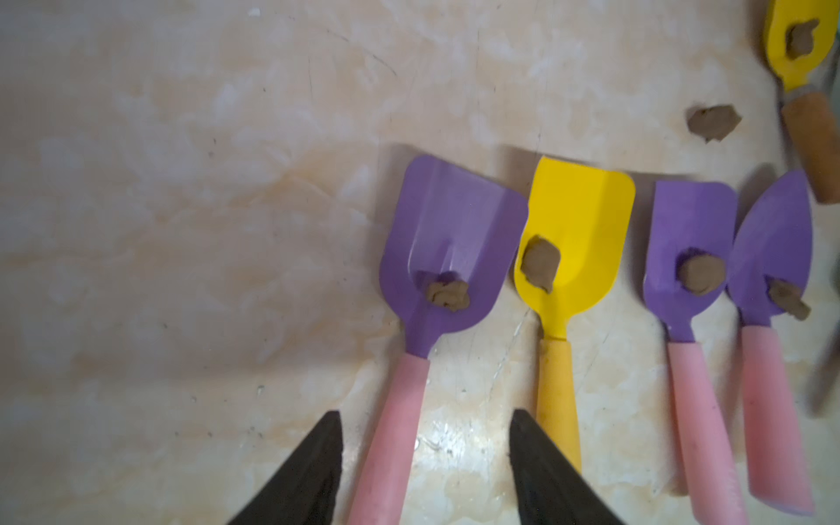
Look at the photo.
Distance from the jaw tips to the purple pointed hand trowel at (x=771, y=252) along the approach axis?
(1) 27.3 cm (2) 54.0 cm (3) 13.8 cm
=> 3
Is the yellow trowel at (x=582, y=197) rightward of where the gripper currently is?
(1) Yes (2) No
=> 1
Tell me whether the glossy purple trowel at (x=459, y=219) is left or right of the end effector.
(1) left (2) right
=> 2
Would the gripper still be short of the yellow trowel at (x=582, y=197) after advancing 30 cm in the direction it points?
(1) Yes (2) No
=> 2
